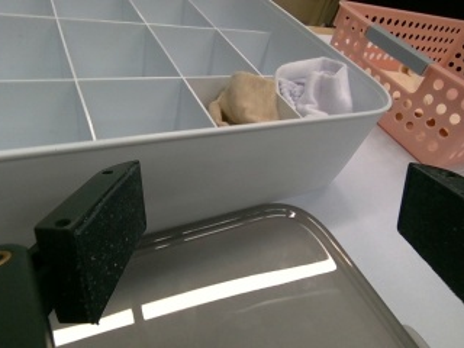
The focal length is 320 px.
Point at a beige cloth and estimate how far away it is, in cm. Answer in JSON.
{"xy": [244, 105], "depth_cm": 19.9}
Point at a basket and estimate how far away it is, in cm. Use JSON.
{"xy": [461, 132], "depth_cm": 27.1}
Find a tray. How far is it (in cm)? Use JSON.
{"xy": [77, 83], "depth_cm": 16.7}
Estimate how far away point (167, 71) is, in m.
0.22
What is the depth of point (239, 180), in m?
0.17
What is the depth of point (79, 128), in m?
0.18
